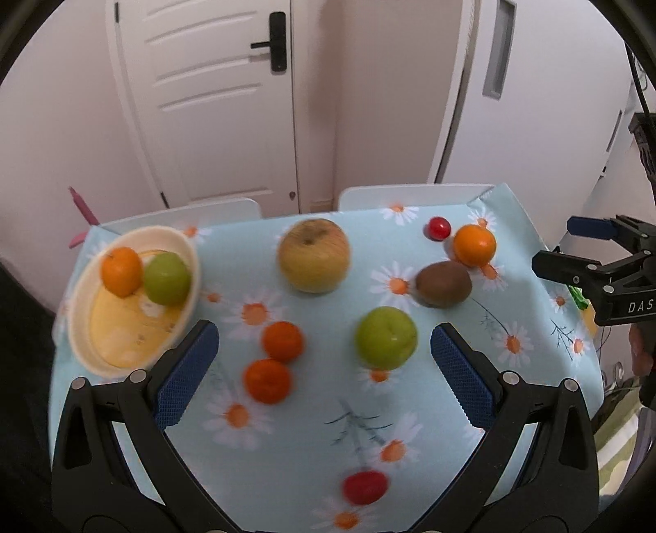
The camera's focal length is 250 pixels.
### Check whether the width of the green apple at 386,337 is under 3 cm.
No

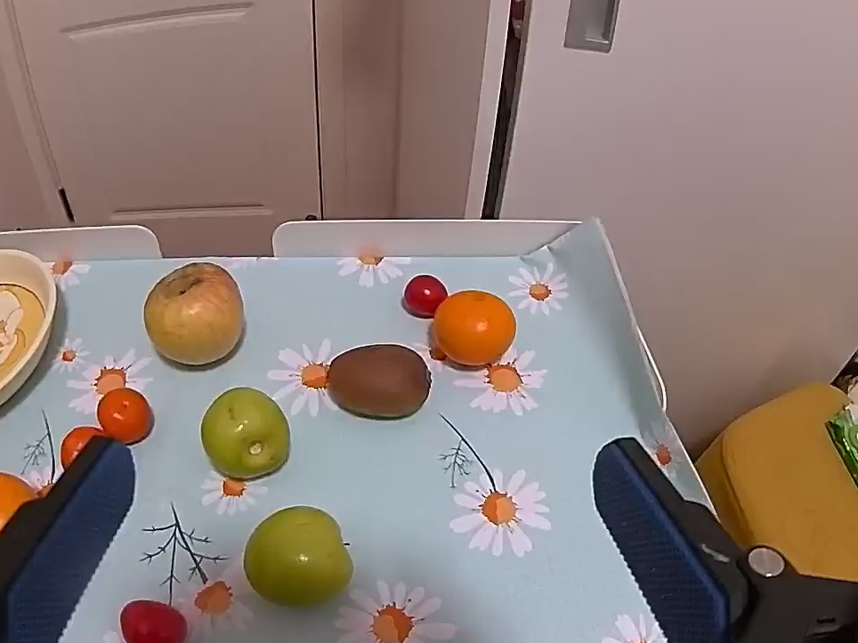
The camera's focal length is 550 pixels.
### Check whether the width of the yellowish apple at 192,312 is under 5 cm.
No

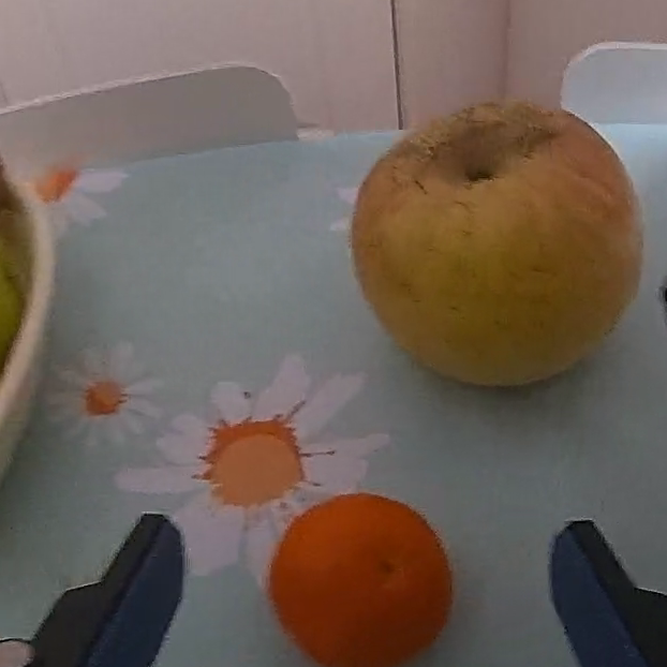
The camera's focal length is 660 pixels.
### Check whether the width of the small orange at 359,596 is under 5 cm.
Yes

